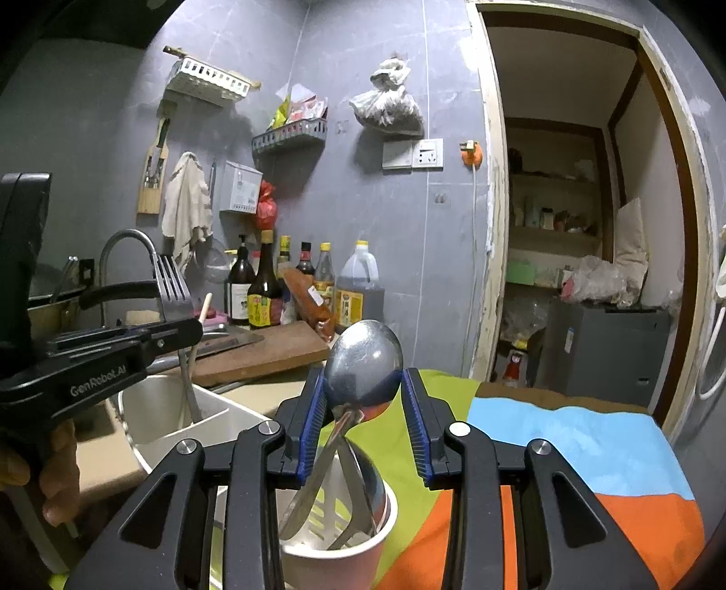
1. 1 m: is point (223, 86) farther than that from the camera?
No
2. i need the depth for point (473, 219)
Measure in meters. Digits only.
0.625
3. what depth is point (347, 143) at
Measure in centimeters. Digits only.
76.0
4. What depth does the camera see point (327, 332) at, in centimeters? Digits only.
68.5
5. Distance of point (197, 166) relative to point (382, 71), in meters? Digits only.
0.597
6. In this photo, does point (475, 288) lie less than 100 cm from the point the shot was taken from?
Yes
